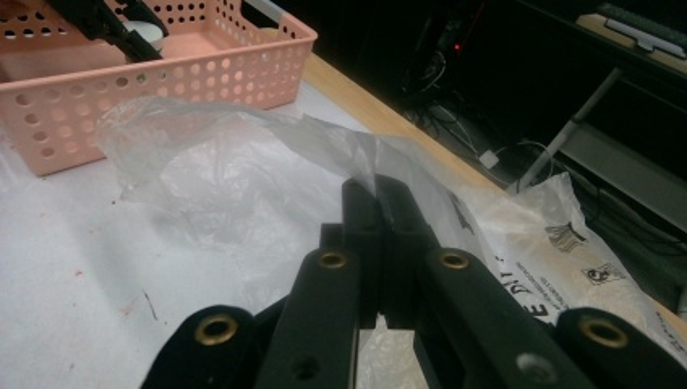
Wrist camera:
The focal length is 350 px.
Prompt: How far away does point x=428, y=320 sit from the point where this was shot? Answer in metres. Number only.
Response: 0.074

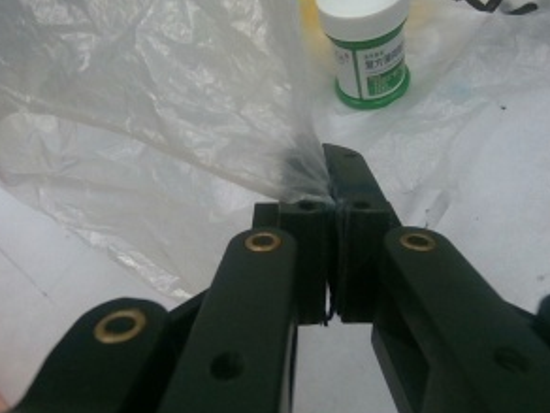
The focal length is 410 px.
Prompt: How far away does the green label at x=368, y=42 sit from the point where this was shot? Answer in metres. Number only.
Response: 0.173

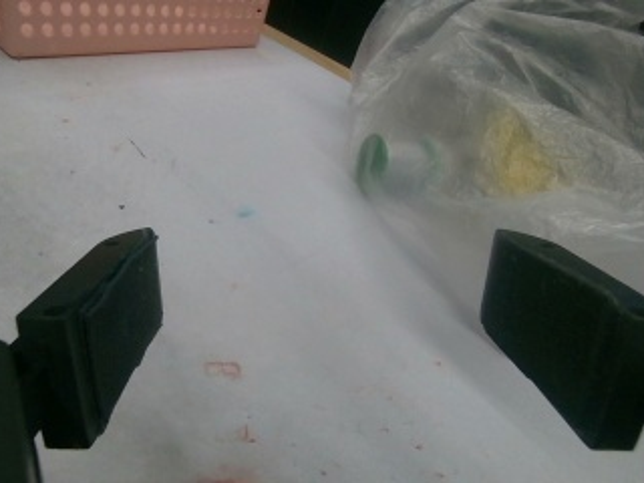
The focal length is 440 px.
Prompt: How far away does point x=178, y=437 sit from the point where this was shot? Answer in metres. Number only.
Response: 0.144

